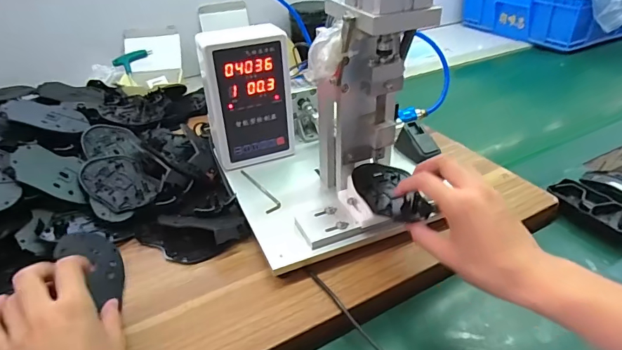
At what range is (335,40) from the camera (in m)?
0.408

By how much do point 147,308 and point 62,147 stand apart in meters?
0.308

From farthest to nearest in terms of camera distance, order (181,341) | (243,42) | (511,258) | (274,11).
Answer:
1. (274,11)
2. (243,42)
3. (181,341)
4. (511,258)

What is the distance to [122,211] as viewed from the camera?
0.526m

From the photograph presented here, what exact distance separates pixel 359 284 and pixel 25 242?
38.1 cm

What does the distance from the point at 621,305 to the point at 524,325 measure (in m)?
0.142

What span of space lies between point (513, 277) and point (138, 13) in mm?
1060

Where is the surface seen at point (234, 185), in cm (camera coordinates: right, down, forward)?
(-10.4, 1.5, 57.2)

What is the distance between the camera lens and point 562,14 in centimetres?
113.3

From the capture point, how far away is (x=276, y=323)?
16.13 inches

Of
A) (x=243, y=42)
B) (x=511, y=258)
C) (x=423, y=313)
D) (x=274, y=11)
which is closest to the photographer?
(x=511, y=258)

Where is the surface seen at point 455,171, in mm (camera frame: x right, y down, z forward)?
(137, -3, 400)

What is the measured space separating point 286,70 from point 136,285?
32.1 centimetres

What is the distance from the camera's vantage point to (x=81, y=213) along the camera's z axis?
1.781 feet

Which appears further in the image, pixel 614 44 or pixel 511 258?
pixel 614 44

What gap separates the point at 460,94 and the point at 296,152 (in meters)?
0.992

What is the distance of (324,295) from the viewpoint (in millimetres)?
437

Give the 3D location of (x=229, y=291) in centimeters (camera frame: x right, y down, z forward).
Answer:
(-8.6, 12.3, 44.6)

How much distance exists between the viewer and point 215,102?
551 millimetres

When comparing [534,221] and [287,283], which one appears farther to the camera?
[534,221]

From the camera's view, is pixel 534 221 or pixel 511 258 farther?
pixel 534 221

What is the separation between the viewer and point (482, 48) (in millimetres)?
1209

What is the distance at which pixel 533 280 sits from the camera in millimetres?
340
